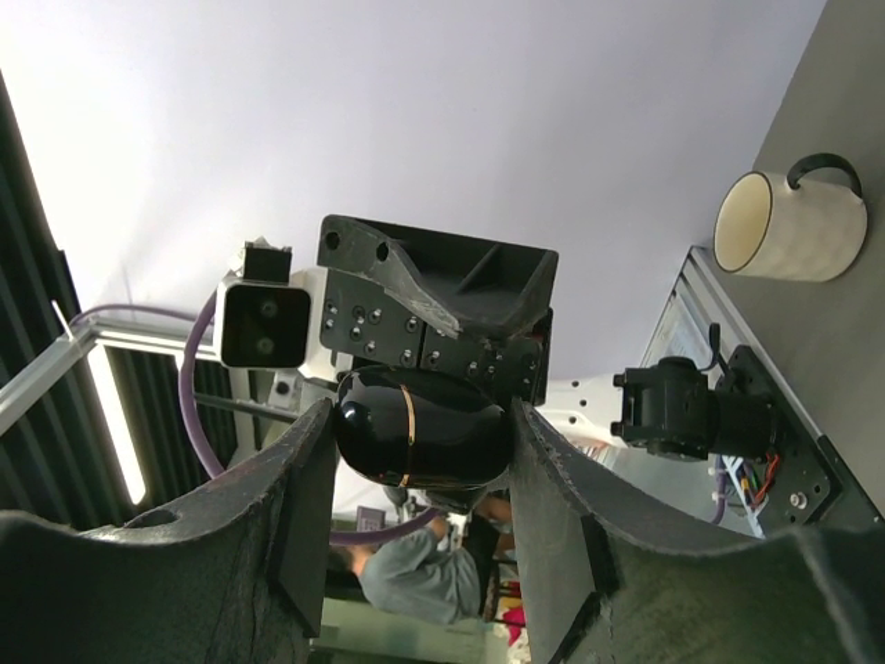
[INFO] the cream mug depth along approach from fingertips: 26 cm
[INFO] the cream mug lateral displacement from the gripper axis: right: 29 cm
